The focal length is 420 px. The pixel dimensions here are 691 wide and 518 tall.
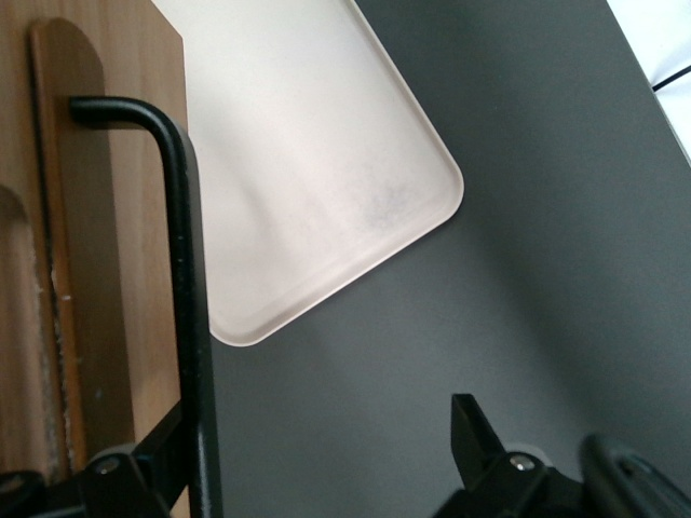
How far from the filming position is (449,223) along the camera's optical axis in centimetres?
38.1

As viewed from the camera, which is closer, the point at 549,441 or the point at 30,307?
the point at 30,307

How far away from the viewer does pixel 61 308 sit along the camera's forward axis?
0.377ft

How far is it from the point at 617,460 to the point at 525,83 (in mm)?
353

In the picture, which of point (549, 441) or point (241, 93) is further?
point (549, 441)

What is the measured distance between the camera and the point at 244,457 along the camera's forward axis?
0.40 m

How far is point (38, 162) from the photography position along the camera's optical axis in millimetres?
112

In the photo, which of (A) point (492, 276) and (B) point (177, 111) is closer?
(B) point (177, 111)

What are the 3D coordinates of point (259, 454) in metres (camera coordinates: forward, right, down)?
(0.404, -0.089, 0.191)

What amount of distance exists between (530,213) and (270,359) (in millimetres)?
278

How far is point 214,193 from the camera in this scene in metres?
0.38

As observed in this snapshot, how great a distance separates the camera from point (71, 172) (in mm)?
120

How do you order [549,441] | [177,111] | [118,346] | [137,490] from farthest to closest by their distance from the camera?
[549,441], [177,111], [118,346], [137,490]

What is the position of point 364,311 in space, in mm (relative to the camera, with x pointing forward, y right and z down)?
(389, 12, 49)

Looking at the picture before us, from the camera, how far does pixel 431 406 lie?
0.40 meters

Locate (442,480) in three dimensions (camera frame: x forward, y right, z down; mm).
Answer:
(408, 90, 219)

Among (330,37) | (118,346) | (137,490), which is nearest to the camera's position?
(137,490)

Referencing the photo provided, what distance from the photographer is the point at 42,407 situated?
11.0 cm

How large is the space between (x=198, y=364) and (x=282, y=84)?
1.013 ft

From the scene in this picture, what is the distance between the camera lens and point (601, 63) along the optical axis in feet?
1.20

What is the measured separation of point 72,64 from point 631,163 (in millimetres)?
424

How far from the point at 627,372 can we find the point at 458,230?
218mm

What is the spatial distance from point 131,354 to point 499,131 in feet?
1.13
